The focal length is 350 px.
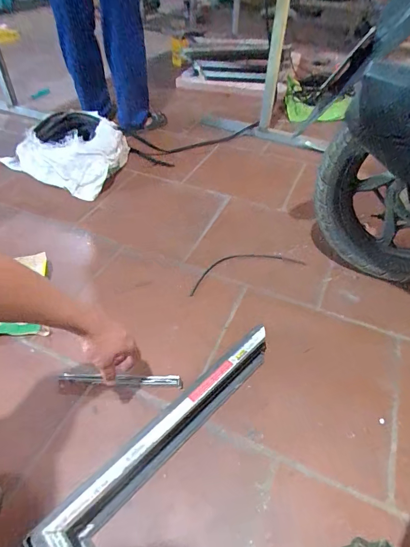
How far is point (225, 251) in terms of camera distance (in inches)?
42.28

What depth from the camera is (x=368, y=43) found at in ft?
2.56

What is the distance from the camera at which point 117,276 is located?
3.337 ft

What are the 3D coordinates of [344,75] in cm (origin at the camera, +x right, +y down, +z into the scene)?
(33.1, -47.2, 83.7)

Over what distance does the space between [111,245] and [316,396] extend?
66.9 centimetres

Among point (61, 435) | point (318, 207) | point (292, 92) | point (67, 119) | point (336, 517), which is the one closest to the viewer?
point (336, 517)

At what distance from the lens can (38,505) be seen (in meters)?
0.60

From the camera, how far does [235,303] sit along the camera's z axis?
93.8cm

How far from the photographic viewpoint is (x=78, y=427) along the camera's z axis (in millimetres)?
685

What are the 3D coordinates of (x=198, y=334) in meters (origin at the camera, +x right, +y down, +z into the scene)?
(-0.017, 0.151, 0.869)

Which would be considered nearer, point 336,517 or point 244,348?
point 336,517

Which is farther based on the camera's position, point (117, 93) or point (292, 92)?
point (292, 92)

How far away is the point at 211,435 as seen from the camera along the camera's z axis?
685 mm

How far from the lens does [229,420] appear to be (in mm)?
705

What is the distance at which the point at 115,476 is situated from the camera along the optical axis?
575mm

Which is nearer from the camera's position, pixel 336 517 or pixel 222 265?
pixel 336 517

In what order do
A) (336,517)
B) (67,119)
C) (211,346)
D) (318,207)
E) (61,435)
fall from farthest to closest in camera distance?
(67,119), (318,207), (211,346), (61,435), (336,517)

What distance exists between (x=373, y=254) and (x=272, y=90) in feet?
3.20

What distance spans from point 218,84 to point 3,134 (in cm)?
132.9

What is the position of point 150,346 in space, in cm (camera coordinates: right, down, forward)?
(-13.2, 17.8, 85.8)

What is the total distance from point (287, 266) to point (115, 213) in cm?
64.7

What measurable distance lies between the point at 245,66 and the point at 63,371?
7.639 ft

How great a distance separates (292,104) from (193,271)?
153.3 centimetres
